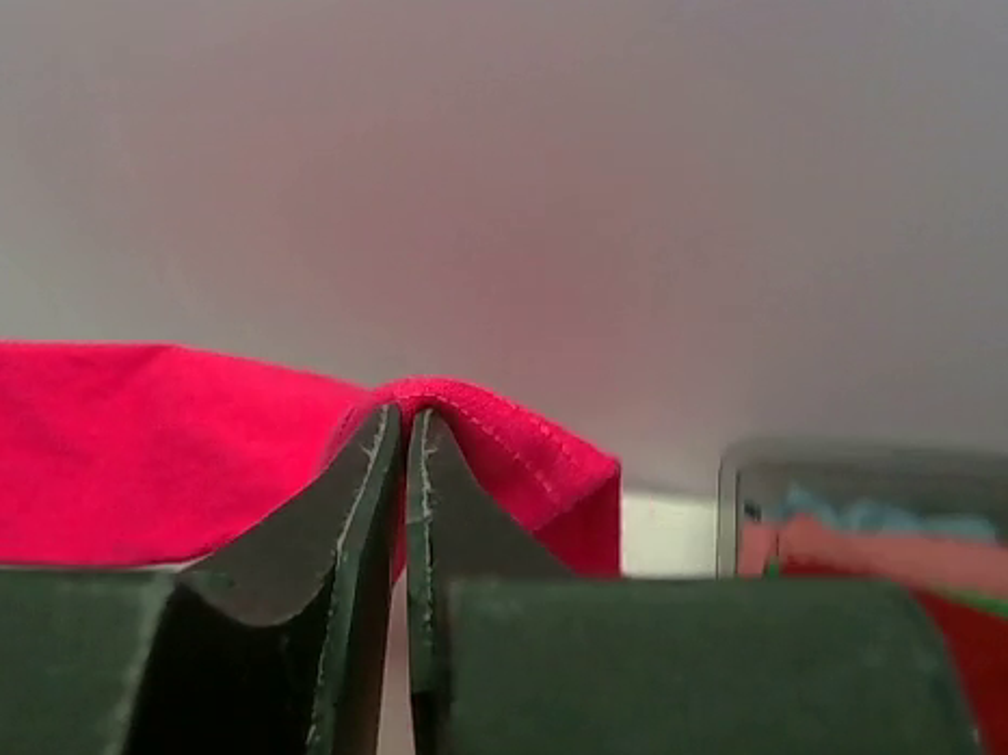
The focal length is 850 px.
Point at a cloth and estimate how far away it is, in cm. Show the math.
Position in the image: (866, 515)
Edge pixels: (780, 503), (995, 529)
Apparent size = √((995 − 780)² + (529 − 503)²) = 217 px
Actual size ≈ 16.8 cm
Depth = focal length × actual size ÷ apparent size = 850 × 16.8 ÷ 217 = 65.8 cm
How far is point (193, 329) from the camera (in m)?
0.844
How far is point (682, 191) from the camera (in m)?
0.610
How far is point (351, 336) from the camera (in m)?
0.795
